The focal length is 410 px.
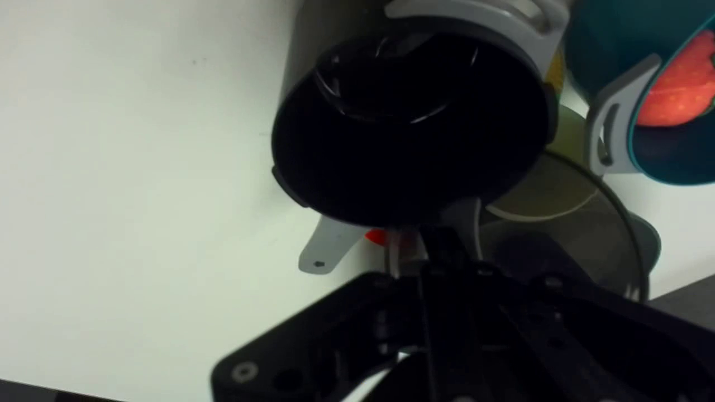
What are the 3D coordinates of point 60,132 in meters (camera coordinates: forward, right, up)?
(0.250, -0.182, 0.043)

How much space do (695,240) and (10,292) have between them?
2.106 ft

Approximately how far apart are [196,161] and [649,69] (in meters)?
0.25

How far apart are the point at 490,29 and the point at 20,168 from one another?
0.30 m

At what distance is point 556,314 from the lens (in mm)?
111

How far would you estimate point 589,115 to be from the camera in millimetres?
176

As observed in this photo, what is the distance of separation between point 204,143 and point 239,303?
0.655 ft

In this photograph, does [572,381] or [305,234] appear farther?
[305,234]

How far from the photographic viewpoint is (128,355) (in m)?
0.46

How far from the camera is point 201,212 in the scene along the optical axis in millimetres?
312

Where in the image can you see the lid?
(601, 253)

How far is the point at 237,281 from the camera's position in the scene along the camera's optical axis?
15.01 inches

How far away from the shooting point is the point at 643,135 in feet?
0.73

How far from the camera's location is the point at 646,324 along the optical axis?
0.10 m

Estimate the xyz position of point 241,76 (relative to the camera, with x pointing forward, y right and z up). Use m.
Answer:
(0.235, -0.068, 0.072)

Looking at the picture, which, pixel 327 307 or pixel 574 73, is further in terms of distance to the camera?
pixel 574 73

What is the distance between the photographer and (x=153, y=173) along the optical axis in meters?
0.28

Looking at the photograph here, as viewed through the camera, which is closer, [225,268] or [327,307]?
[327,307]
